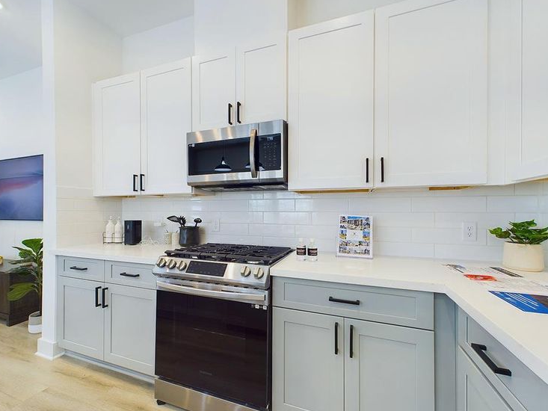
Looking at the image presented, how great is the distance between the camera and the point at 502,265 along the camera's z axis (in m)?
1.65

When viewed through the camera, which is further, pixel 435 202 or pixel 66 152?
pixel 66 152

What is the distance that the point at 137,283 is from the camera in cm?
193

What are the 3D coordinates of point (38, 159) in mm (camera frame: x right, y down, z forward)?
(-2964, -578, 3370)

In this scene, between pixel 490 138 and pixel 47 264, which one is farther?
pixel 47 264

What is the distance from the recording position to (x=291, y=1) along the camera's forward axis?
203 centimetres

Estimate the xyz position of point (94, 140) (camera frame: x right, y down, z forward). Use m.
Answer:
(-1.73, -0.62, 2.60)

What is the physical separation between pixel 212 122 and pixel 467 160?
1666 millimetres

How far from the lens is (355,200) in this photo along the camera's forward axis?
206cm

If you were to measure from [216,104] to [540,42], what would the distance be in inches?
70.9

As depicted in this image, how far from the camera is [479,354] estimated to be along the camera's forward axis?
103 cm

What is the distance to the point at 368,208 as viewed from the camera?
203 cm

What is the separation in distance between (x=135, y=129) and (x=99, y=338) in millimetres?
1723

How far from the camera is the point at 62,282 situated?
2255mm

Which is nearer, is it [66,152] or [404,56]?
[404,56]

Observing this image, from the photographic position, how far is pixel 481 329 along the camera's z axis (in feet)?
3.44

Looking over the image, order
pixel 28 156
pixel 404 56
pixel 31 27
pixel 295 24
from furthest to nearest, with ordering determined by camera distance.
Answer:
pixel 28 156
pixel 31 27
pixel 295 24
pixel 404 56

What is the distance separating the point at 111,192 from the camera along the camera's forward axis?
8.28 ft

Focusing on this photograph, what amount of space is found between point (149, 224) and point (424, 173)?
7.97ft

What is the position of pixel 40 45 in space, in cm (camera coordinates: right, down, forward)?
(-262, -180, 301)

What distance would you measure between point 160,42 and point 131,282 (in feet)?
7.75

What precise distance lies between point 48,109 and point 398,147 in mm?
2829

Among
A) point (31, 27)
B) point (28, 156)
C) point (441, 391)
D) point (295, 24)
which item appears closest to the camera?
point (441, 391)
